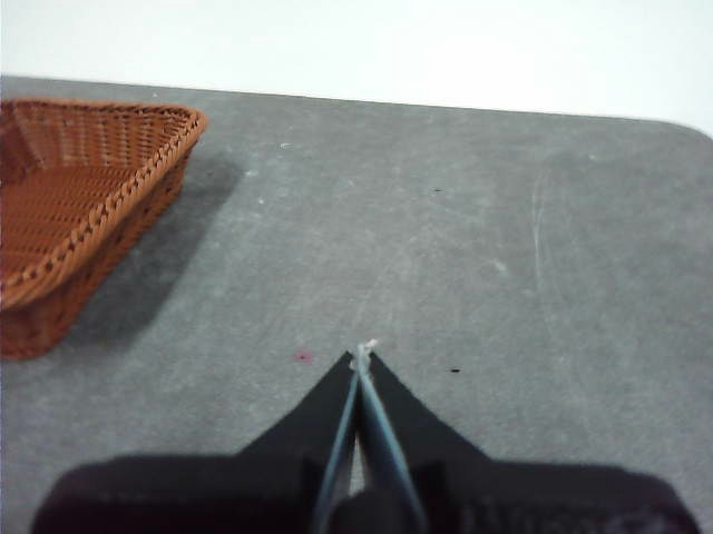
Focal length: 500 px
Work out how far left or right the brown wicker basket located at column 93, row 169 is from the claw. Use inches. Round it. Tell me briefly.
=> I'd say 10 in to the left.
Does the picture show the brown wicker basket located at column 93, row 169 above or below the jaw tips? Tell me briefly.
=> In the picture, the brown wicker basket located at column 93, row 169 is above the jaw tips.
